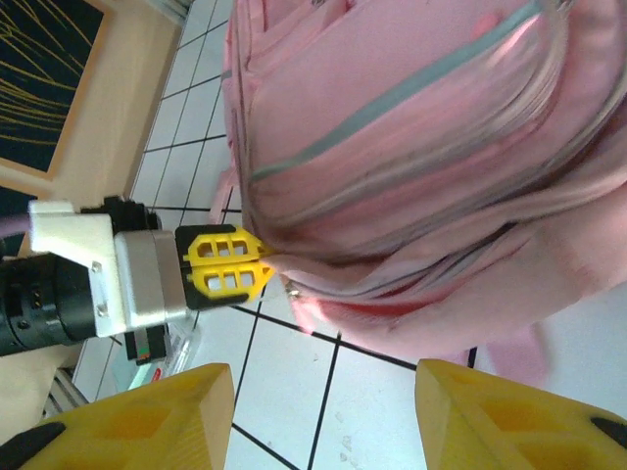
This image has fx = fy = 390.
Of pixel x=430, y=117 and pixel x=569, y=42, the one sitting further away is pixel x=430, y=117.
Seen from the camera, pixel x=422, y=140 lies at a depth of 21 centimeters.
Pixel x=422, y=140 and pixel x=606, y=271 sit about 11 centimeters from each other.
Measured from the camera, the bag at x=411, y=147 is 22 centimeters away.
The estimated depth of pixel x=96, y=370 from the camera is 57 centimeters.
